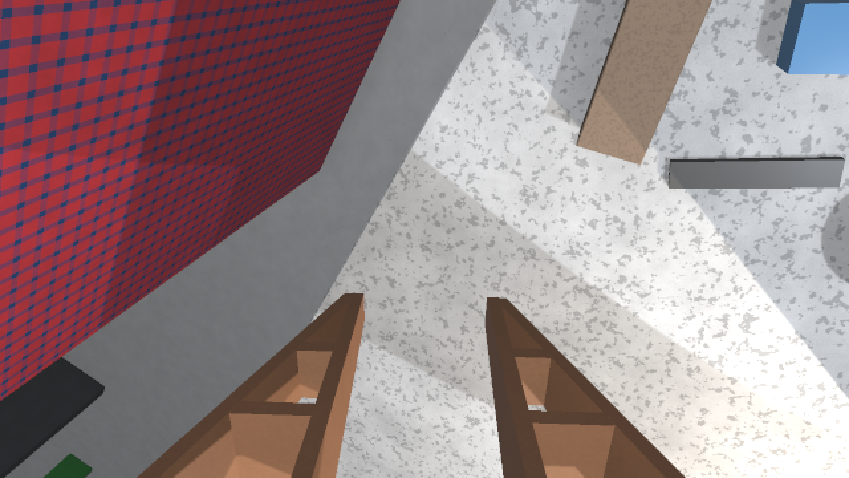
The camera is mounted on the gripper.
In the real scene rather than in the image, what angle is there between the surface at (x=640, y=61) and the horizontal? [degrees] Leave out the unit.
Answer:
0
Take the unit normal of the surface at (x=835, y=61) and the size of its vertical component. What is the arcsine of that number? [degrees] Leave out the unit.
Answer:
90
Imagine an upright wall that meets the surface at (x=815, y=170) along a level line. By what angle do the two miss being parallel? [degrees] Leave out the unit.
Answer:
90
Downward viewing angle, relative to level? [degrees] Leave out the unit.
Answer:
57
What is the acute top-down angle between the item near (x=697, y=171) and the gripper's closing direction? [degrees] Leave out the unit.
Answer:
9
